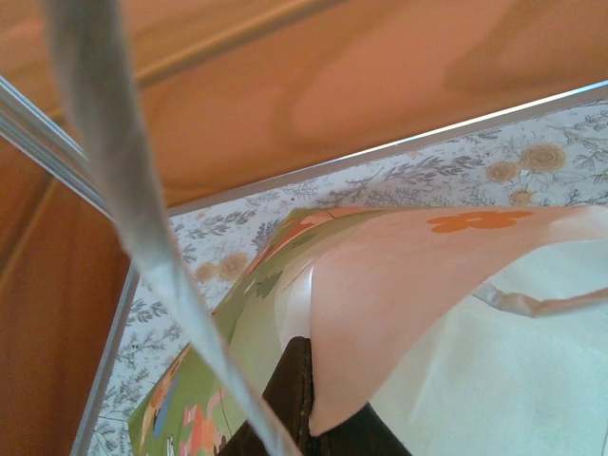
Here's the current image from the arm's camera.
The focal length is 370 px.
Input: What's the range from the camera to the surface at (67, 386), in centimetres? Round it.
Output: 45 cm
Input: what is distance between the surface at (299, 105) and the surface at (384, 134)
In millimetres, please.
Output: 118 mm
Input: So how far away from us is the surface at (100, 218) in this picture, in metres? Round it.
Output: 0.56 m
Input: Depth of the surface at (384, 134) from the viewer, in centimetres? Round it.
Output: 49 cm
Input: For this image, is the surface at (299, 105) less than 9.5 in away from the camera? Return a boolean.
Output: false
